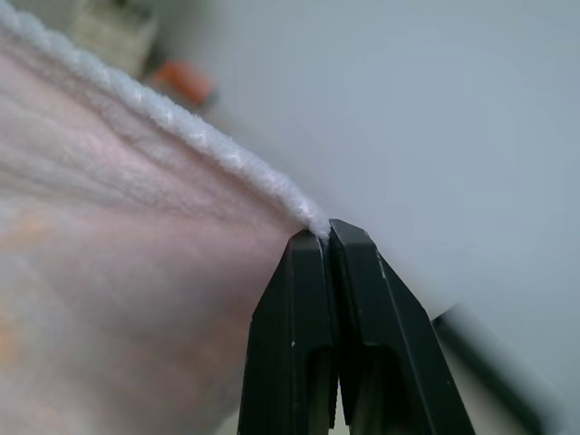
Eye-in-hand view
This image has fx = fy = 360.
Estimate depth: point (319,285). [mm] Answer: 69
If you stretched a string from point (319,285) straight to point (414,313), how long would it be (mm)? Answer: 18
Point (342,308) closer than 200 millimetres to the lens? Answer: yes
Find the distance between point (267,316) and the camera. [mm] Answer: 66
What's the distance from my viewpoint to point (354,323) (mm)? Answer: 62
I'm wondering how far point (267,316) is from point (437,352). [mm] Answer: 30
How far does point (414,313) lie from the point of view of this shot (mm)? Answer: 66
Checking: how far is point (359,323) from my camera right now (mm)? Answer: 61
